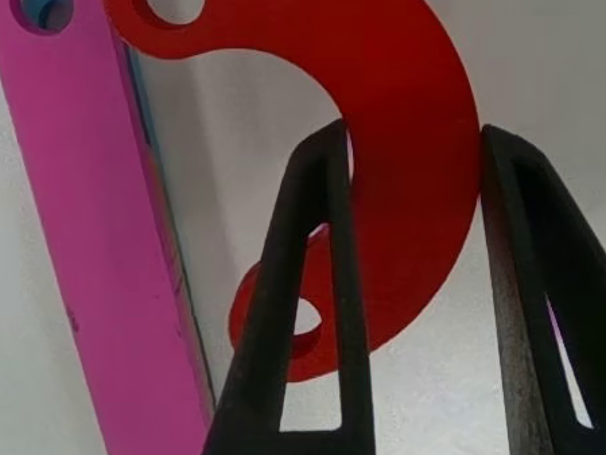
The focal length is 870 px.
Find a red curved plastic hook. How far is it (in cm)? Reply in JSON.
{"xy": [313, 4], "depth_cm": 12.2}
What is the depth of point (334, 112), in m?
0.15
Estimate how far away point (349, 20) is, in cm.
12.2
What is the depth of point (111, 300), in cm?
14.7
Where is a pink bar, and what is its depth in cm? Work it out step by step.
Location: (68, 67)
Edges: (55, 275), (174, 242)
Apparent span = √((174 − 55)² + (275 − 242)²) = 123 px
True span ≈ 2.1 cm
Depth = focal length × true span ÷ apparent span = 870 × 2.1 ÷ 123 = 14.9 cm
